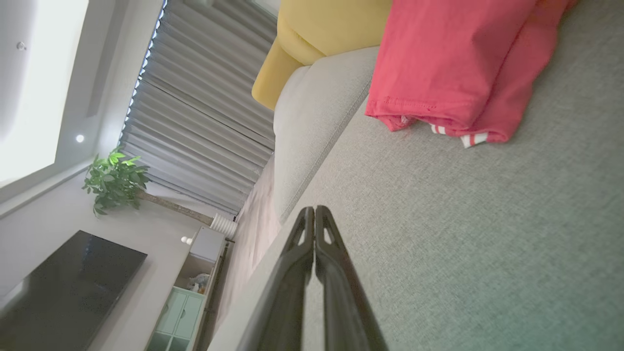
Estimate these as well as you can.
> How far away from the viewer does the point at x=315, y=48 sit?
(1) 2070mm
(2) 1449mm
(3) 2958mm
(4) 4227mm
(2) 1449mm
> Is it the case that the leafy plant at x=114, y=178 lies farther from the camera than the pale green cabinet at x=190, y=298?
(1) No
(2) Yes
(2) Yes
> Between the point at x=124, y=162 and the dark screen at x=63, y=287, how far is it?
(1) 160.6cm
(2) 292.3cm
(1) 160.6cm
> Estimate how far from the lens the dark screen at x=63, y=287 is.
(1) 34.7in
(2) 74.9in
(2) 74.9in
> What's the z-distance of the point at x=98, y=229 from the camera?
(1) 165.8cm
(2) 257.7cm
(2) 257.7cm
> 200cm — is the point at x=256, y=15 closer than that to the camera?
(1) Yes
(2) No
(2) No
